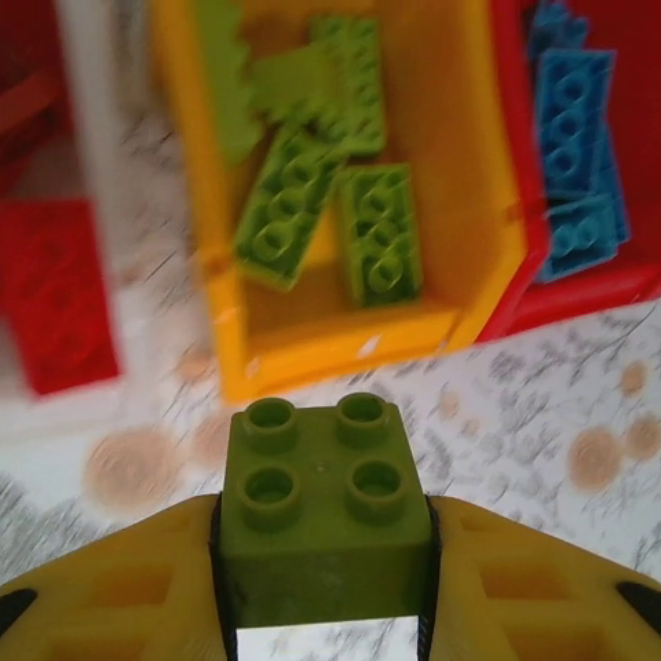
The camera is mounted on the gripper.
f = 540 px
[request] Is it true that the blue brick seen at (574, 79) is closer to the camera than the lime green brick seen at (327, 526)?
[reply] No.
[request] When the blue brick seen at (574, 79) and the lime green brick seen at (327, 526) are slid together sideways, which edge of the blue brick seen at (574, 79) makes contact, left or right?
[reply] Left.
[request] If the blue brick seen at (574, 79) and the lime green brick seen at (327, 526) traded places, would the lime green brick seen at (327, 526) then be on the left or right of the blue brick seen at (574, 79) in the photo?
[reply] Right.
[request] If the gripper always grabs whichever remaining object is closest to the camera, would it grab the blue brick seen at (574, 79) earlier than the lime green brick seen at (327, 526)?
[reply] No.
